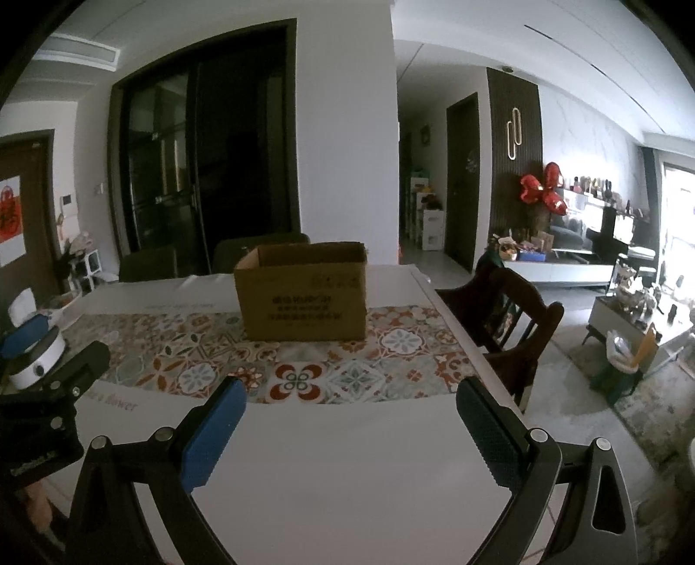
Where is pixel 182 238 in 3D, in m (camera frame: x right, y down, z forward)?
(-1.232, -0.445, 1.635)

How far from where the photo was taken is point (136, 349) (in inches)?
17.59

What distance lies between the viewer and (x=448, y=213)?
3.34 metres

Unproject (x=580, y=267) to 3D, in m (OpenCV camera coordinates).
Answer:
(2.473, -0.346, 2.101)

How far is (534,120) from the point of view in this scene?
5.838 feet

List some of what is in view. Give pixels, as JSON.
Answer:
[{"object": "wooden chair", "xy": [508, 322]}]

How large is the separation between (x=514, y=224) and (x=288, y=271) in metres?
2.65

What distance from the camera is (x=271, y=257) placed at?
557 millimetres

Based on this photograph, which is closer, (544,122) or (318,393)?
(318,393)

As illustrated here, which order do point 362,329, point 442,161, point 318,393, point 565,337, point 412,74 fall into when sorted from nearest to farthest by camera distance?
point 318,393, point 362,329, point 565,337, point 412,74, point 442,161

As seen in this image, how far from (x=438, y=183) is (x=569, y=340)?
2810mm

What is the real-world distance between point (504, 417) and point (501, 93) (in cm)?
294.5

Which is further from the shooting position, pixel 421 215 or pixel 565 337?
pixel 421 215

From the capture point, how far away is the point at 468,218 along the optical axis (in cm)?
278.3

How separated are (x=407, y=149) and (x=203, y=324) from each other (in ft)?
15.45

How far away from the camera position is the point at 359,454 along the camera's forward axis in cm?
27.4

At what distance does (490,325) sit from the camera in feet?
2.26

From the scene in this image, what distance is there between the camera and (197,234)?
1.63 meters
